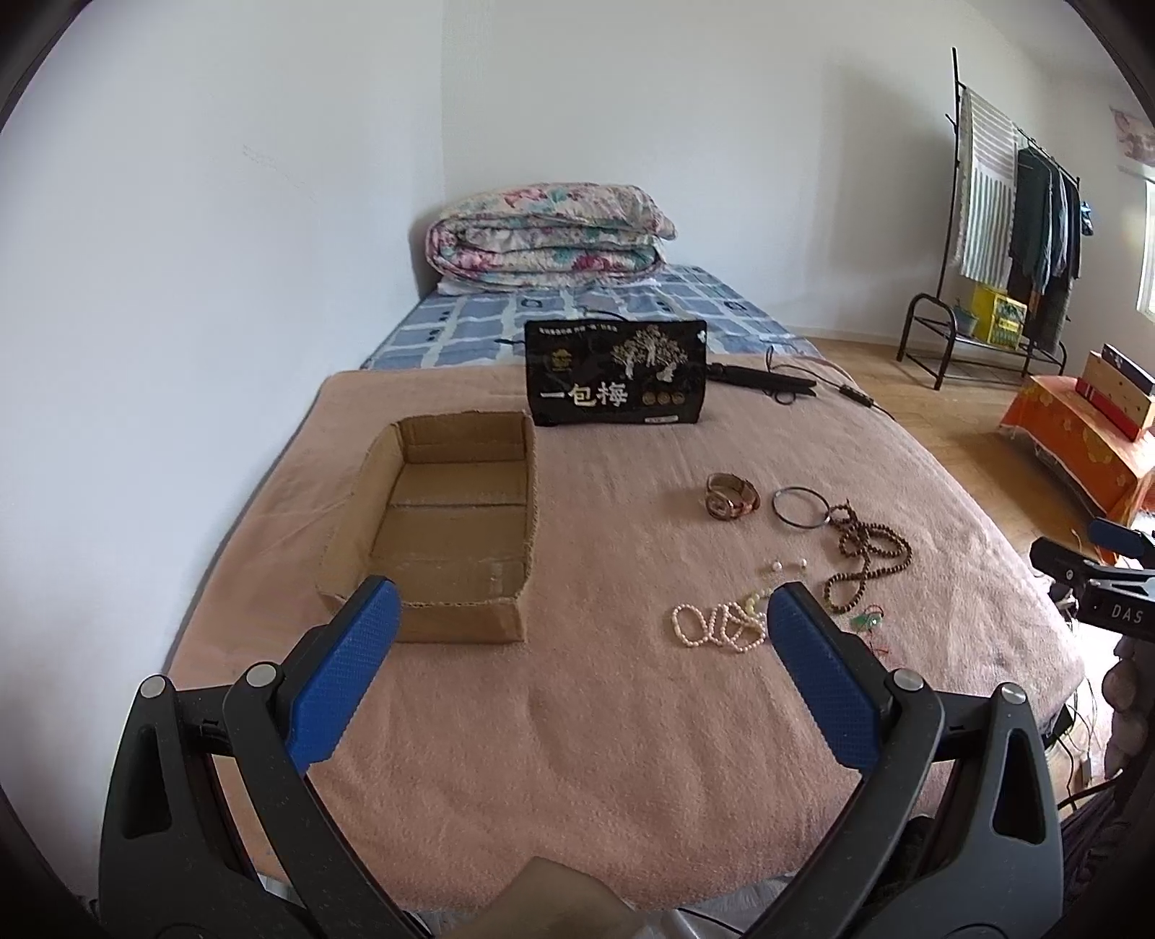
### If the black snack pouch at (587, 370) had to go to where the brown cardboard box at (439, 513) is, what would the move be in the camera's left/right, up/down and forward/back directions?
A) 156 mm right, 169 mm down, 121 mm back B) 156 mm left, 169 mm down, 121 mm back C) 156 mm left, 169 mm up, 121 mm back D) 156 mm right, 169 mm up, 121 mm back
B

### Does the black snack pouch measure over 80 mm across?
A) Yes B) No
A

